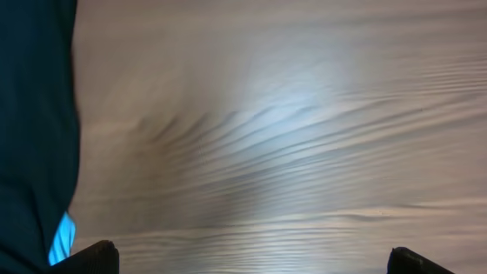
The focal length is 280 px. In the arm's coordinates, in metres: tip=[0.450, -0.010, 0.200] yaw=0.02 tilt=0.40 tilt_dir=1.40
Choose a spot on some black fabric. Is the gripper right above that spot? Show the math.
Black fabric: at (26, 121)
Where the gripper would land: (237, 175)
Error right in the picture ~ -0.202 m
Error up in the picture ~ 0.053 m
Picture right, in the arm's axes = (cos(yaw), sin(yaw)) = (cos(0.02), sin(0.02)) = (1.000, 0.020)
Picture up, in the arm's axes = (-sin(yaw), cos(yaw)) = (-0.020, 1.000)
Move = error right * picture right + error up * picture up = -0.202 * (1.000, 0.020) + 0.053 * (-0.020, 1.000) = (-0.203, 0.049) m
Goal = tip + move = (0.450, -0.010) + (-0.203, 0.049) = (0.247, 0.039) m
Distance to move = sqrt((-0.203)**2 + 0.049**2) = 0.209 m
Lined up (within 0.02 m)? 0.209 >= 0.02, so no
